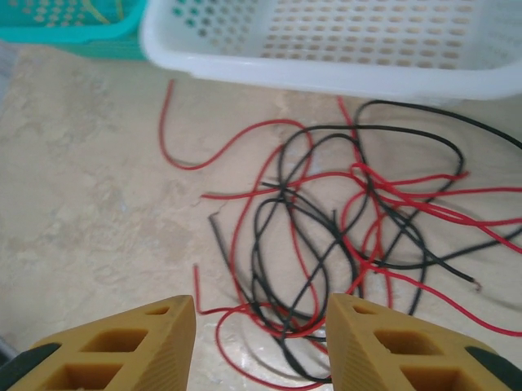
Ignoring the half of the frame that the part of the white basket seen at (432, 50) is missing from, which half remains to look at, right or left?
Right
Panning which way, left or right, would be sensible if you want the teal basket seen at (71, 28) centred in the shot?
Left
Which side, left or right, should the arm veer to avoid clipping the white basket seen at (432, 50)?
Left
